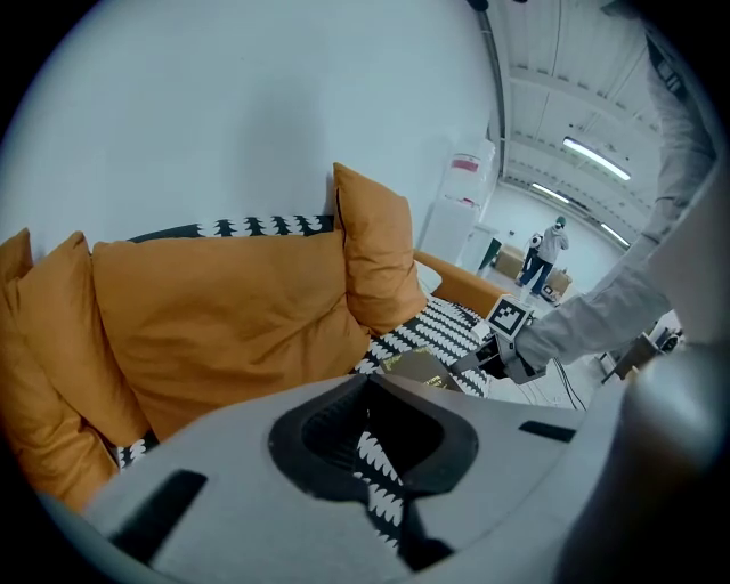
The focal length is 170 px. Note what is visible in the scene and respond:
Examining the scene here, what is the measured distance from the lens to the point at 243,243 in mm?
265

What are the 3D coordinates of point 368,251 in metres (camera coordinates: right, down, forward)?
(0.011, -0.112, 0.479)

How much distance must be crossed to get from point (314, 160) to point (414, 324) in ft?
1.976

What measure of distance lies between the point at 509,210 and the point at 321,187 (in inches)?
259.56

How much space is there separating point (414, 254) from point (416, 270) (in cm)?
19.0

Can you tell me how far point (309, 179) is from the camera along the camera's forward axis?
0.425 m

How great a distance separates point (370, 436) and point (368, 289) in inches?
13.94

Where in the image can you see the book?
(416,367)

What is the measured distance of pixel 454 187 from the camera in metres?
0.993

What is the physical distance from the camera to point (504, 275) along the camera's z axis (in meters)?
3.437

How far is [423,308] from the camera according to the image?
0.672 meters

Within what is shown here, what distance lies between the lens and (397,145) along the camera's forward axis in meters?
0.597

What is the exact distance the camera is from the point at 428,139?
72.2cm

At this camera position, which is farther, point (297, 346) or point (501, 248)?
point (501, 248)

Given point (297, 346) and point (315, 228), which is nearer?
point (297, 346)

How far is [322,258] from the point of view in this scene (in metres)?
0.391

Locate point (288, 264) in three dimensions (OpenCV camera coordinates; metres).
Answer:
(-0.149, -0.052, 0.313)

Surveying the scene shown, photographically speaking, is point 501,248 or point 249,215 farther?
point 501,248
